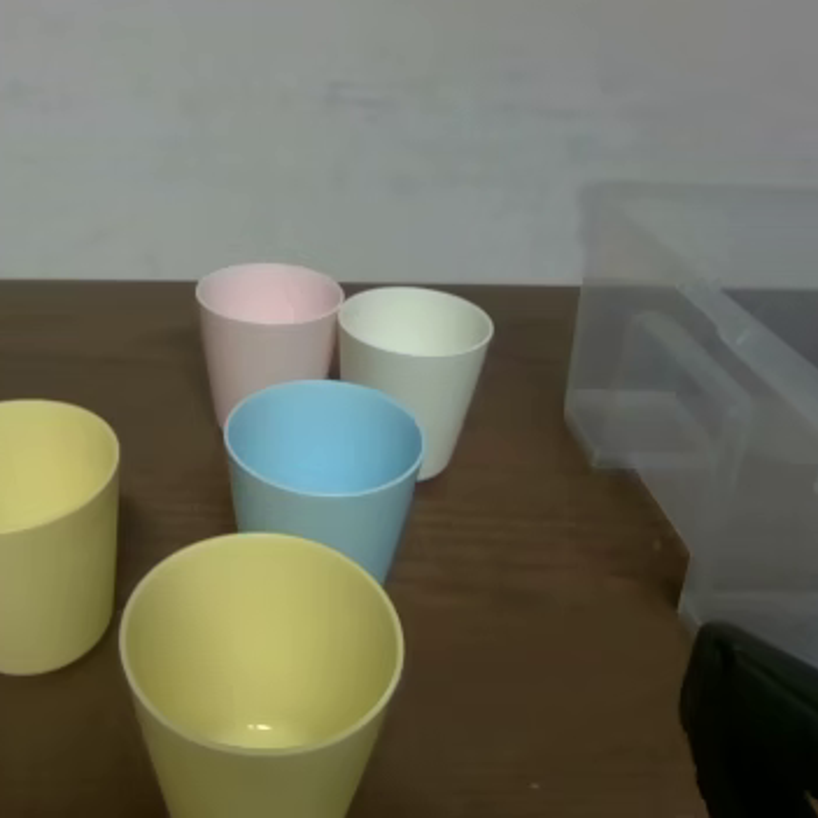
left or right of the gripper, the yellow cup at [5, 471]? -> left
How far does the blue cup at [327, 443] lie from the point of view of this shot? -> about 32cm
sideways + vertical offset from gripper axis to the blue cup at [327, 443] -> right: 1cm / down: 9cm
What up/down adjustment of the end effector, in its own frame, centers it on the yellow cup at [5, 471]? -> down: 8cm
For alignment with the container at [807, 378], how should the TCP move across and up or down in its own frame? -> right: 16cm / down: 3cm
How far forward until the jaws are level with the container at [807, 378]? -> about 15cm
